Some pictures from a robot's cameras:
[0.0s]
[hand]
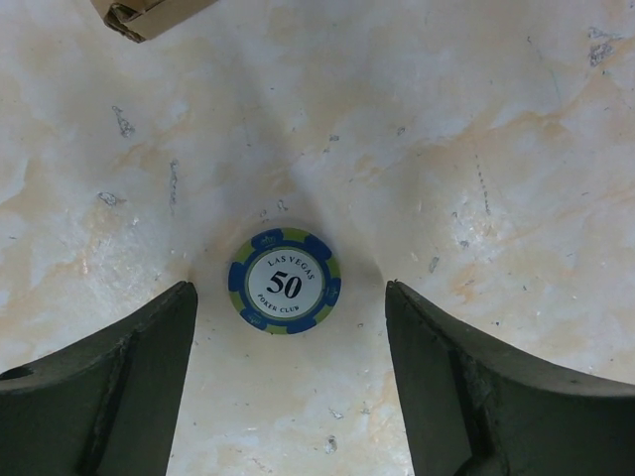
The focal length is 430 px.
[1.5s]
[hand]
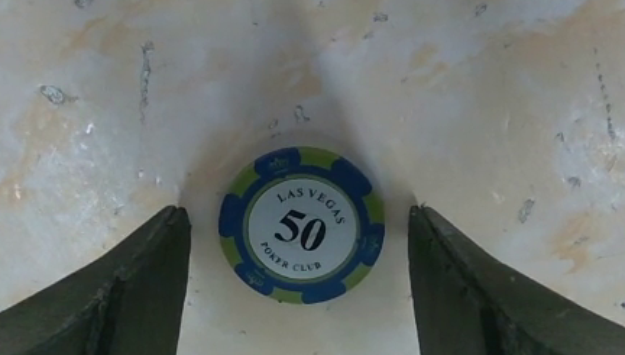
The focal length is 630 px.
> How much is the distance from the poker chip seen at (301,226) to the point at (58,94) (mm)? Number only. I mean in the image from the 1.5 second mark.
65
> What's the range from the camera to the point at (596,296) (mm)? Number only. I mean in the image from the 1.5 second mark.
159
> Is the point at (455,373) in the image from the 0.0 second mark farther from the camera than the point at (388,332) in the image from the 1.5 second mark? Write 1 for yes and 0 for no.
0
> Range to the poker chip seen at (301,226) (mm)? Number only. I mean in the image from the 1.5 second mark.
152
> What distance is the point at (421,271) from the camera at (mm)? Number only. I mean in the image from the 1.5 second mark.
134
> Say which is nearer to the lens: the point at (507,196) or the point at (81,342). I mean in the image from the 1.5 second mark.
point at (81,342)
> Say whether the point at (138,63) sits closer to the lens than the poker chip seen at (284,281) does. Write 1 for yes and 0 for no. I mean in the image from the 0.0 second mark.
1
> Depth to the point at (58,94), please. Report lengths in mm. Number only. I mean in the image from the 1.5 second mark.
144
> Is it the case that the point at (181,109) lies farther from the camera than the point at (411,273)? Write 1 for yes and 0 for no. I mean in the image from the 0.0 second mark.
0
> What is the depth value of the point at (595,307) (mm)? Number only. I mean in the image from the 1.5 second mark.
160
